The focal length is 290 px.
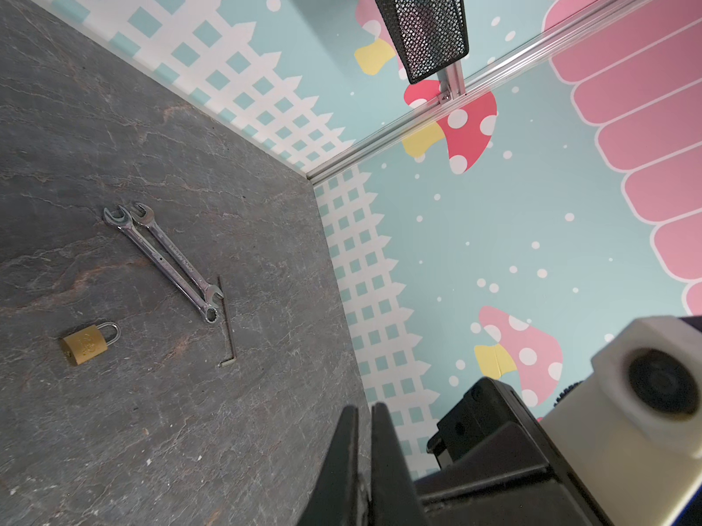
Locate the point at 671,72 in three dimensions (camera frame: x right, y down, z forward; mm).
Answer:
(612, -340, 525)

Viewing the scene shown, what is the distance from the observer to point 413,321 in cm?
70.4

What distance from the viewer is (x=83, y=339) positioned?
10.50 inches

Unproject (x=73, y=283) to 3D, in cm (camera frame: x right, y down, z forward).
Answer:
(-25.6, 1.8, 28.2)

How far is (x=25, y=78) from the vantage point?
30.1 cm

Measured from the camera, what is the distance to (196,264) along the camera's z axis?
40.5 centimetres

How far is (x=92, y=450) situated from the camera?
0.258 metres

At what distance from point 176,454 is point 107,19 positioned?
0.519m

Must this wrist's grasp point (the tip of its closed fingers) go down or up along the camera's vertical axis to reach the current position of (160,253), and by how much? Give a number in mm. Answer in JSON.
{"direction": "up", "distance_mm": 60}

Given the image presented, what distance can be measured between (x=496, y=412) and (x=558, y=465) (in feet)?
0.097

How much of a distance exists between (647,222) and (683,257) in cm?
7.6

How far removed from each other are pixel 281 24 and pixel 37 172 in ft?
1.237

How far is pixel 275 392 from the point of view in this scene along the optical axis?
45.1 cm

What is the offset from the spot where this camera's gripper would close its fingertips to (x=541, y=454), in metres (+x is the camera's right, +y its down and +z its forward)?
(0.076, 0.027, 0.026)

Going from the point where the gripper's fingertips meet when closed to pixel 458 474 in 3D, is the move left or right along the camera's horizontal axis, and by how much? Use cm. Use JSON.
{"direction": "right", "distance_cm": 3.6}

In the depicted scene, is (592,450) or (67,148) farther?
(67,148)

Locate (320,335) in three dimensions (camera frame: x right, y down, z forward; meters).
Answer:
(-0.061, 0.138, 0.605)

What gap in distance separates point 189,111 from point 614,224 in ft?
2.592

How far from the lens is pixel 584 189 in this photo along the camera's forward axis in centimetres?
57.1

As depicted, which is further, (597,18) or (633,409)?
(597,18)

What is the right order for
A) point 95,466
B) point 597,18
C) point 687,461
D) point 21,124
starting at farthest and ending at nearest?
point 597,18, point 21,124, point 95,466, point 687,461

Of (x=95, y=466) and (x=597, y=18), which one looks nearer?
(x=95, y=466)

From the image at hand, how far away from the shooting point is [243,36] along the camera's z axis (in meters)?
0.466

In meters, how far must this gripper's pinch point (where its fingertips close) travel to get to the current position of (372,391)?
0.683

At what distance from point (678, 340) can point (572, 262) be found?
584mm

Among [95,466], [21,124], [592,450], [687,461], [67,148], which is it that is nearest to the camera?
[687,461]

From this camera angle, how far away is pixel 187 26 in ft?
1.417
